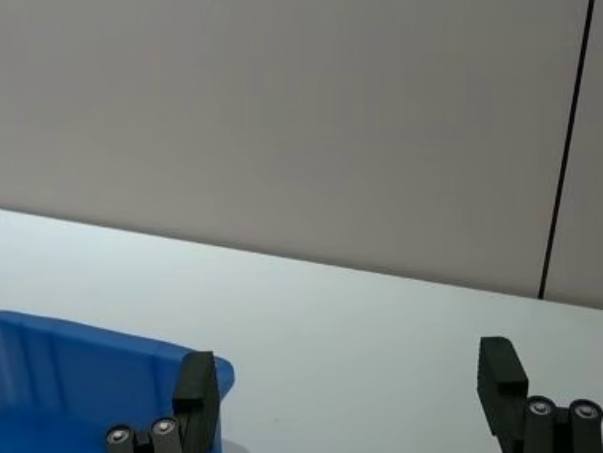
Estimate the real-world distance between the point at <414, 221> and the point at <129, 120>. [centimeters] Looks like 30.1 centimeters.
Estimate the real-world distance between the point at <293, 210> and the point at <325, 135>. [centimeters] Looks like 8.6 centimeters.
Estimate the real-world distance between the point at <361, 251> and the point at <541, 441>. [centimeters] Looks like 48.0 centimeters.
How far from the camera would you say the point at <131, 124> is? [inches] Depth: 25.1 inches.
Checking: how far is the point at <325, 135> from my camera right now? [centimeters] Estimated at 57.8 centimeters.
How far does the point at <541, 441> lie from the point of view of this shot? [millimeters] Looks like 135 millimeters.
